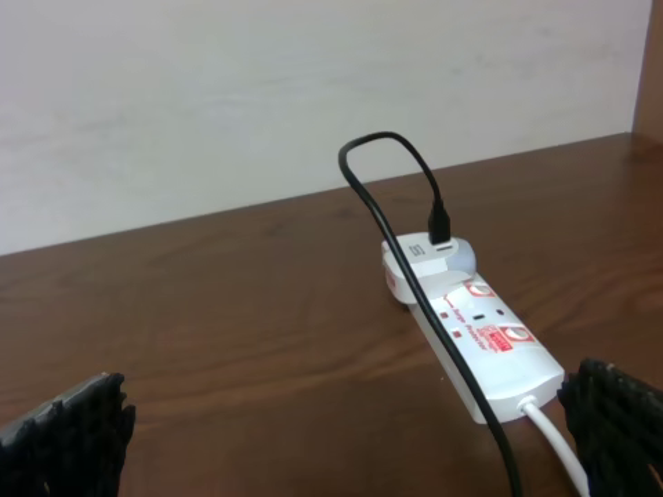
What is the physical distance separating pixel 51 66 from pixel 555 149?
0.669 meters

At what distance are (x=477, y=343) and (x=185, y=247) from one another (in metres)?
0.364

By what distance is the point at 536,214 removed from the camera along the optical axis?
19.64 inches

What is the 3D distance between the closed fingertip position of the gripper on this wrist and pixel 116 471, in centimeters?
4.8

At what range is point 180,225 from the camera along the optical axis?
23.27 inches

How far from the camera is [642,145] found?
63.1 cm

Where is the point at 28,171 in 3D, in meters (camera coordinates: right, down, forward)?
(-0.372, -0.094, 0.547)

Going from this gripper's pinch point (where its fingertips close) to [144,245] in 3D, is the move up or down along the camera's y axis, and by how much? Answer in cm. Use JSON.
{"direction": "up", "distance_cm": 3.9}

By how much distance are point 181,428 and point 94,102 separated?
0.408 meters

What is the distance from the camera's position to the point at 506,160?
645 mm

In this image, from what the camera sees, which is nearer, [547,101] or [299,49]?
[299,49]

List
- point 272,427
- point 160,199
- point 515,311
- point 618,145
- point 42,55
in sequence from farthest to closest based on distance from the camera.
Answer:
1. point 618,145
2. point 160,199
3. point 42,55
4. point 515,311
5. point 272,427

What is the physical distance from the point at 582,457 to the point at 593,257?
0.392 m

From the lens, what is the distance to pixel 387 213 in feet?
1.779

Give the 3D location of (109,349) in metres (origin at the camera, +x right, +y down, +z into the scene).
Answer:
(-0.193, 0.088, 0.389)

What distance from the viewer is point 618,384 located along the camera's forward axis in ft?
0.260

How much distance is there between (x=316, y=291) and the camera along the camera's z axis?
1.384 feet

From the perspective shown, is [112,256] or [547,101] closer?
[112,256]

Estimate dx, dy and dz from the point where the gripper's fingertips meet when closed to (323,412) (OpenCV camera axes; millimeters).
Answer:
(-5, 76, 207)

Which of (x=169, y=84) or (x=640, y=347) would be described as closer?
(x=640, y=347)

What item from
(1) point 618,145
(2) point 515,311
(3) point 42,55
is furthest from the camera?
(1) point 618,145

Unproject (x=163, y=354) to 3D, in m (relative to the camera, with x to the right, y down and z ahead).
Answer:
(-0.140, 0.088, 0.374)

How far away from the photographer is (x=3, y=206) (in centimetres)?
55.9

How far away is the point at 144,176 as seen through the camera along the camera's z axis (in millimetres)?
575

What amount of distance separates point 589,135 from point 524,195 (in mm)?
221

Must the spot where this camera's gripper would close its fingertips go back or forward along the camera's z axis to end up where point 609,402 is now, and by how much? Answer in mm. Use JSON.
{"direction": "back", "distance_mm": 17}

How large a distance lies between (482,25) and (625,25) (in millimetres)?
208
